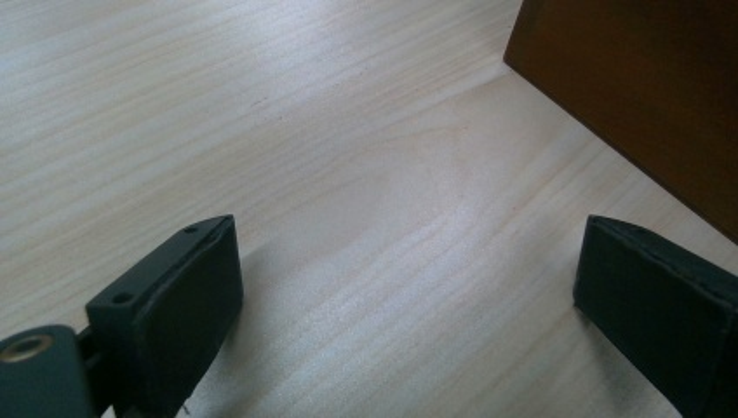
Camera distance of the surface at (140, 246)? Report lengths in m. Depth: 0.12 m.
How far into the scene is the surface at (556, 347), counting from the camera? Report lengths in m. The surface at (556, 347) sits about 0.11 m away.
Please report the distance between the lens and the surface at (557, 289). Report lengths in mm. Roughly 118 mm.
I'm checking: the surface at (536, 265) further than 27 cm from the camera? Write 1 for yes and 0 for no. 0
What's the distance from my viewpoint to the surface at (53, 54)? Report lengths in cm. I'd estimate 15 cm.
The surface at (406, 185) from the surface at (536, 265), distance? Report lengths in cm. Around 5 cm.
